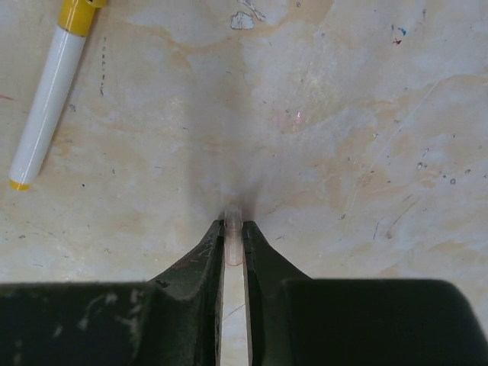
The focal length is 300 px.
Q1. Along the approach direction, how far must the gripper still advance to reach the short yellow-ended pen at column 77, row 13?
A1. 23 mm.

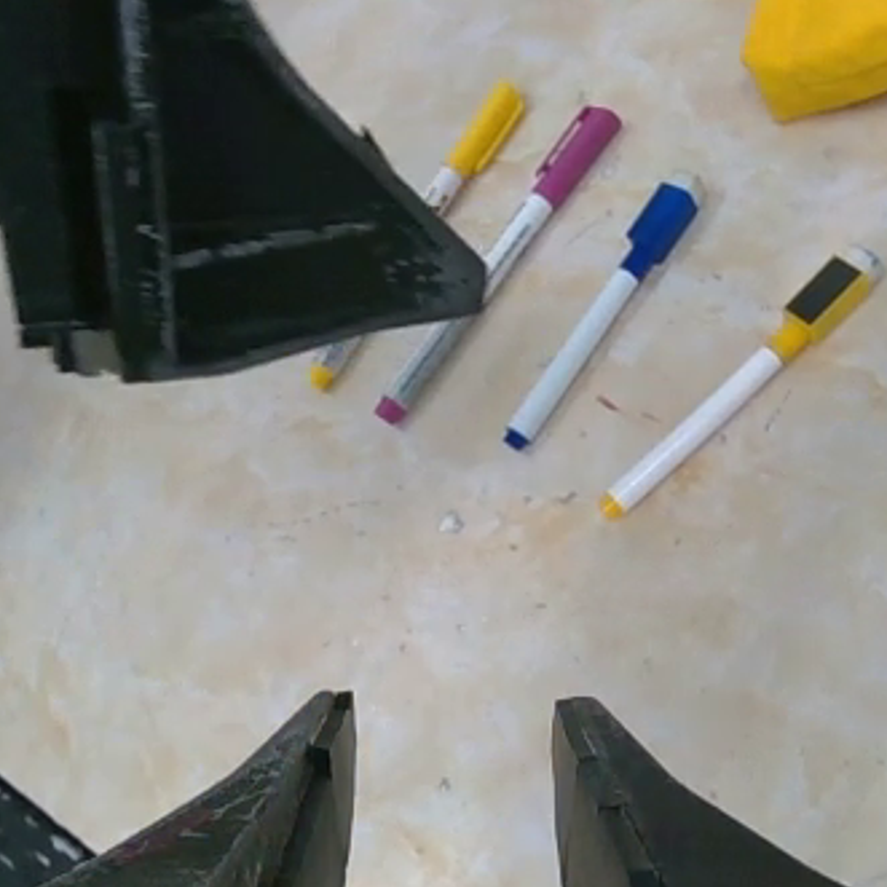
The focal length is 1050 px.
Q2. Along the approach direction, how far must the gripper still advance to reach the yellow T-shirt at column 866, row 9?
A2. 258 mm.

